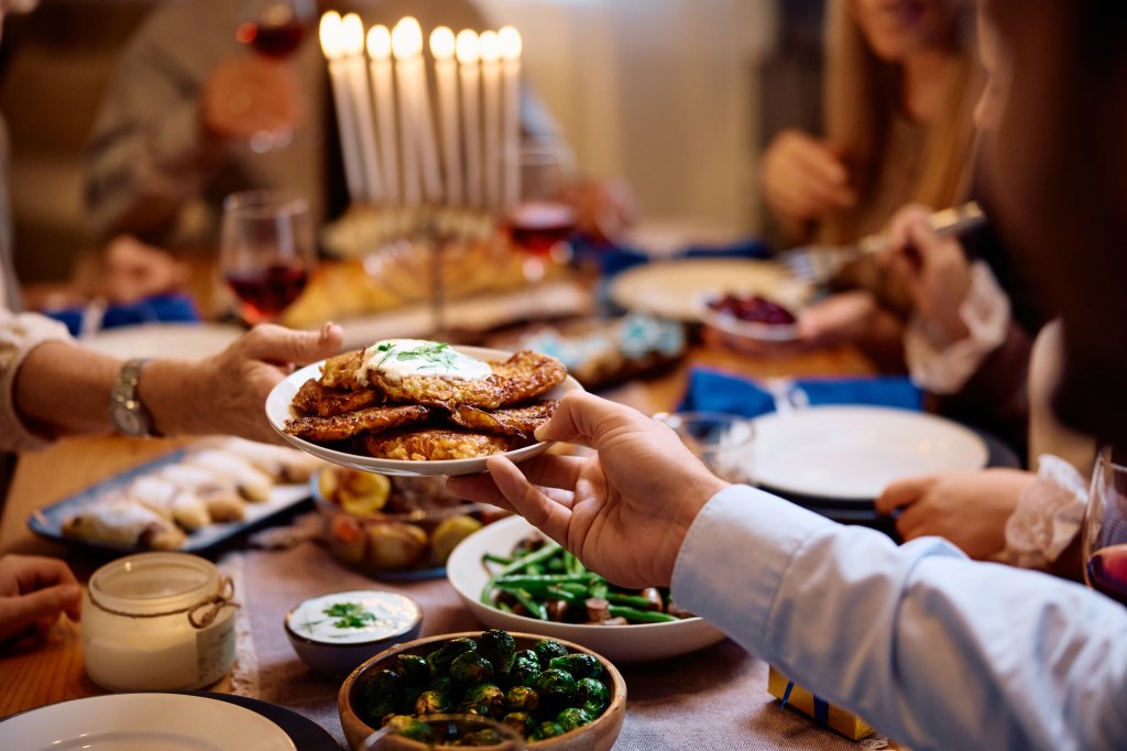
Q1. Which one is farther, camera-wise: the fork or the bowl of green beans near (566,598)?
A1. fork

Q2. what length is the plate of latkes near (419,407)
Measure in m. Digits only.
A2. 0.21

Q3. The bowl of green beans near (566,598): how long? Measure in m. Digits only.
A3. 0.20

